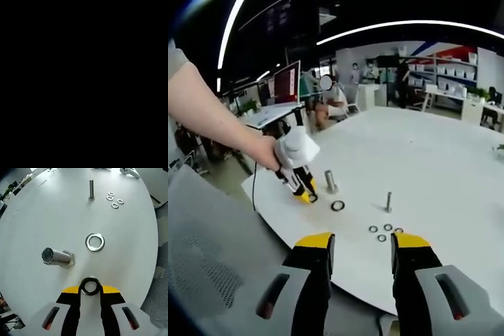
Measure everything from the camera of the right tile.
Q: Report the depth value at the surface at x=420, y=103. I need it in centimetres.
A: roughly 392.8 centimetres
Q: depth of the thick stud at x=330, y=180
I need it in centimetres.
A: roughly 38.2 centimetres
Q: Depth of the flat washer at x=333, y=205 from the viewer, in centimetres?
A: roughly 36.4 centimetres
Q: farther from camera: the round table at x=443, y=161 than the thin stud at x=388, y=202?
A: yes
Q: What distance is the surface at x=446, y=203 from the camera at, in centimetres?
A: roughly 28.9 centimetres
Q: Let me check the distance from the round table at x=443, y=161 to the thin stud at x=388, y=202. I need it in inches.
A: roughly 12.2 inches
